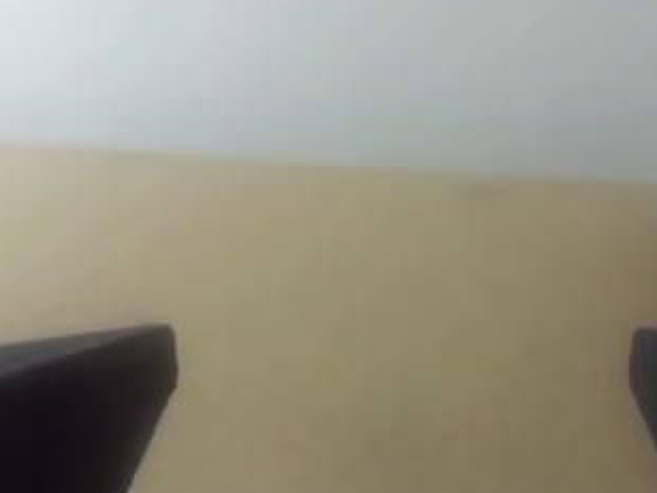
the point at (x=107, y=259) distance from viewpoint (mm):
463
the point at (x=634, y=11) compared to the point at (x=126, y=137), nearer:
point at (x=634, y=11)
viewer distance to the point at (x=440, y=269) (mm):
432
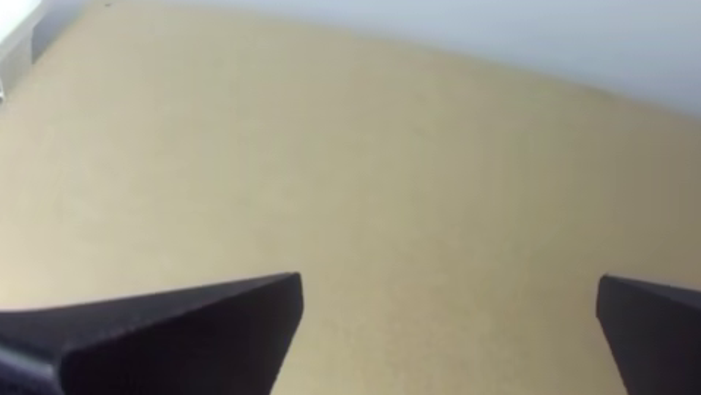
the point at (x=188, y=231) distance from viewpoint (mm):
308
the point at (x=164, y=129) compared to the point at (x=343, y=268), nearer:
point at (x=343, y=268)
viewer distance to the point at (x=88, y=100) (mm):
372
